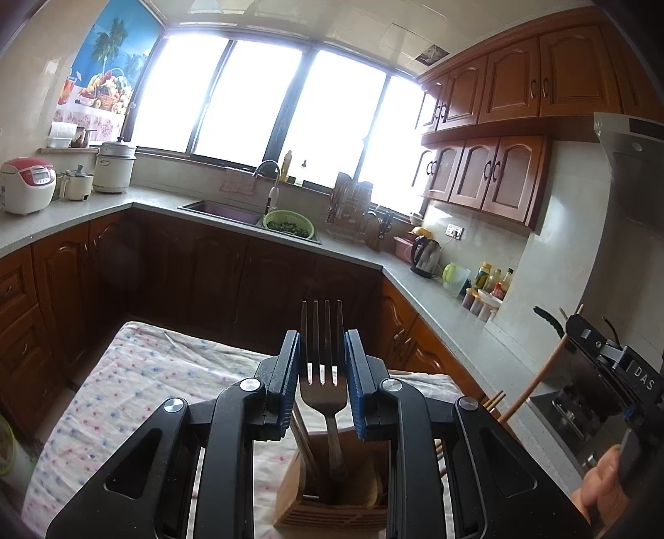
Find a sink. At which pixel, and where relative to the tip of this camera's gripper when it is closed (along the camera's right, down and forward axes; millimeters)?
(224, 207), offset (-621, -457, 1440)

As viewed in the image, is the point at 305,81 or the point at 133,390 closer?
the point at 133,390

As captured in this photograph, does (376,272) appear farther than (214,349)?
Yes

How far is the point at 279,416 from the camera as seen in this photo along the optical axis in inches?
2.64

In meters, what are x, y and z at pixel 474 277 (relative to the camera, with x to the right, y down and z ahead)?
(0.900, 0.034, 1.299)

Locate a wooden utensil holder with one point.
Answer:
(332, 494)

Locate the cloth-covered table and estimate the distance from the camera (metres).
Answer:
(125, 386), 0.285 metres

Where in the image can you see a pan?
(555, 325)

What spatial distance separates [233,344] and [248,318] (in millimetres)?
216

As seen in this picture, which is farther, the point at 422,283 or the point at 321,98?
the point at 321,98

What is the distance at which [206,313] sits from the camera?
1.344 meters

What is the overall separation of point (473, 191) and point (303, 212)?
109.6 cm

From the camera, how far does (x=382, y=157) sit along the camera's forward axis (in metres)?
1.878

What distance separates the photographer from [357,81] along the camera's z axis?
1.635m

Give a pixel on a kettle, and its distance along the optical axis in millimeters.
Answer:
(425,255), 1426 millimeters

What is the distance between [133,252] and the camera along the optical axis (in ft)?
3.792

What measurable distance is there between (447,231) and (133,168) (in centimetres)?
244.3

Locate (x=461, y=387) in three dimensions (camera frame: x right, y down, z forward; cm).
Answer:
(41.7, 33.7, 61.3)

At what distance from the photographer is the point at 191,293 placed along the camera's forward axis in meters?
1.293

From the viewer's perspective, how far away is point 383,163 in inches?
74.57

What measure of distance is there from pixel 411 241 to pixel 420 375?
124.8cm

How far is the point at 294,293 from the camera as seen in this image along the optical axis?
1.356m

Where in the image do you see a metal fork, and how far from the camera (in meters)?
(323, 373), 0.114 meters
